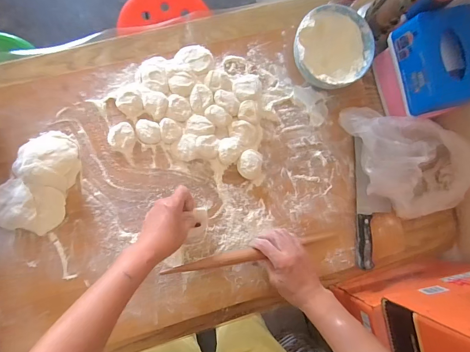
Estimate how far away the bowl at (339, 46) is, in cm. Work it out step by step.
Opposite edges: (331, 3), (331, 90)
Physical size: about 16.7 cm
Size in the image = 90 - 3 = 87 px
Focal length: about 320 px
Depth = focal length * physical size / size in the image = 320 * 16.7 / 87 = 61.4 cm
